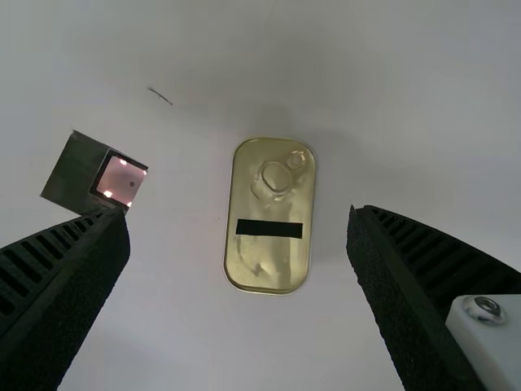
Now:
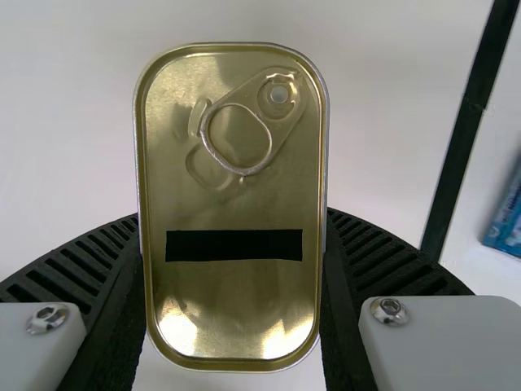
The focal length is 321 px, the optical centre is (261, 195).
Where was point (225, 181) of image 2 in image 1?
moved
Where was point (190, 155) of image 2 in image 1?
moved
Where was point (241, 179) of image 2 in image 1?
moved
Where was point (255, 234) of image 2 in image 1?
moved
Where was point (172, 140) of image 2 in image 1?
moved
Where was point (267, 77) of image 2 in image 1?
moved
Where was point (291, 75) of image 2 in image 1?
moved
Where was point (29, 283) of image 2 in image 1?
on the gripper
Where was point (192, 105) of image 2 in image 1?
moved
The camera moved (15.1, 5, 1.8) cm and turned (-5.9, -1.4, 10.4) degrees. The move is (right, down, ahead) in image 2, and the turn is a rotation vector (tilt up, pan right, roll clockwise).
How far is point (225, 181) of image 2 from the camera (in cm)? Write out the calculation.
Match in image 1: it moved, so can't triangulate
Depth ~ 9.2 cm
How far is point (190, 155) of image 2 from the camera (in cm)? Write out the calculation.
Match in image 1: it moved, so can't triangulate
Depth ~ 9.1 cm
